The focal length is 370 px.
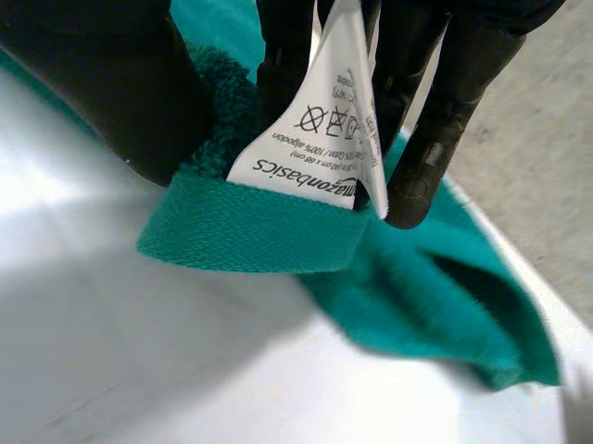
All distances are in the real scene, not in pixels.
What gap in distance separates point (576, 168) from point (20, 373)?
1.941 feet

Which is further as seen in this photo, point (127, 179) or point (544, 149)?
point (544, 149)

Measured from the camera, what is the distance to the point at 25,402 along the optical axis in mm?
87

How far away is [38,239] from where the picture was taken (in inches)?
4.47

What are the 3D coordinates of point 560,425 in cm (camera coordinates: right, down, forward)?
(18.2, 14.2, 24.7)

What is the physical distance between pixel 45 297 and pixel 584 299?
61.6cm

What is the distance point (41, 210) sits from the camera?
12.0cm

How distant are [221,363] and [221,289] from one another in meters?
0.030

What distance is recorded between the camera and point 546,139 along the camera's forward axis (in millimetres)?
486

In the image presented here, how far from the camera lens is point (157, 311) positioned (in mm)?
123

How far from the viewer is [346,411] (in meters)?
0.144

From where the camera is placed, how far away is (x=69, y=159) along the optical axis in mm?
139

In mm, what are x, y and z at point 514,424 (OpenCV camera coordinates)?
(131, 121, 213)

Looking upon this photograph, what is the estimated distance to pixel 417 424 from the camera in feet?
0.537

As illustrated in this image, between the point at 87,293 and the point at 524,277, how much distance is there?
0.492 m

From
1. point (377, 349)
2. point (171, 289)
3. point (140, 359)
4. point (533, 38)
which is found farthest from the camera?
point (533, 38)

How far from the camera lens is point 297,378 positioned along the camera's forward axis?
0.140 meters

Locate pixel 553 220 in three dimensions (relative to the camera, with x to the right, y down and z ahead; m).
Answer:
(0.358, 0.002, 0.497)

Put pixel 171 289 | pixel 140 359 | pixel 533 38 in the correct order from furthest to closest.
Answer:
1. pixel 533 38
2. pixel 171 289
3. pixel 140 359

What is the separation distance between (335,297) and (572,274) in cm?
48.3

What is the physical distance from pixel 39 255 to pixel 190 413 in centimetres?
6.7

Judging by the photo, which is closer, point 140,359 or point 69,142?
point 140,359
